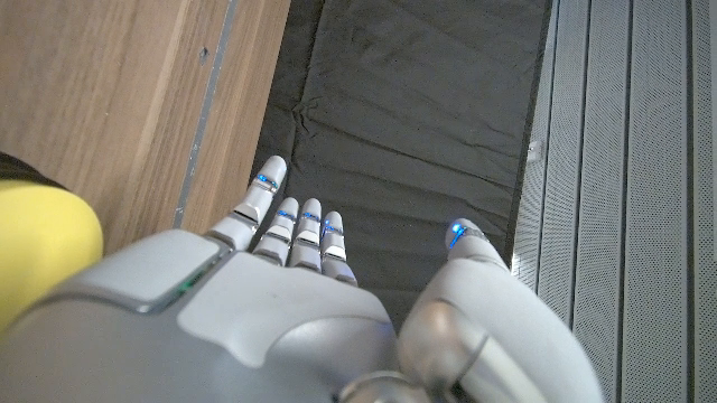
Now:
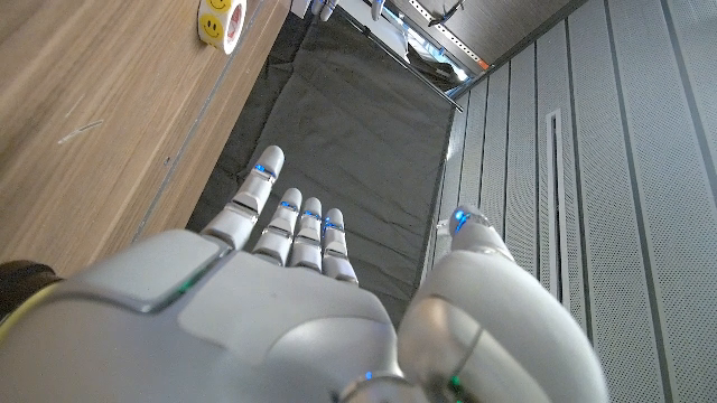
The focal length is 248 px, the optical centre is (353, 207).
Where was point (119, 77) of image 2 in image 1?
out of view
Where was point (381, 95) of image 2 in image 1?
out of view
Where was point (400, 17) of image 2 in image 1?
out of view
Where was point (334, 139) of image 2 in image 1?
[395, 49]
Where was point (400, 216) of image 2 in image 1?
[487, 136]
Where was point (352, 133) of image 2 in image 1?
[416, 37]
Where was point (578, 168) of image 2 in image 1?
out of view
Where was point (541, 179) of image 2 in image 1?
[699, 53]
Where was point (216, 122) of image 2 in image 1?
[258, 26]
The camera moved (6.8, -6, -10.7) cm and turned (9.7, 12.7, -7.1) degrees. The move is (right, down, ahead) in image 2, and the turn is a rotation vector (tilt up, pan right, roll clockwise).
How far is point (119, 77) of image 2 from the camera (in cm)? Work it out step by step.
In image 1: out of view, so can't triangulate
Estimated depth ≈ 18.9 cm
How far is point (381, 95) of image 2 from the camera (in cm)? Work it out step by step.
In image 1: out of view, so can't triangulate
Estimated depth ≈ 104.1 cm
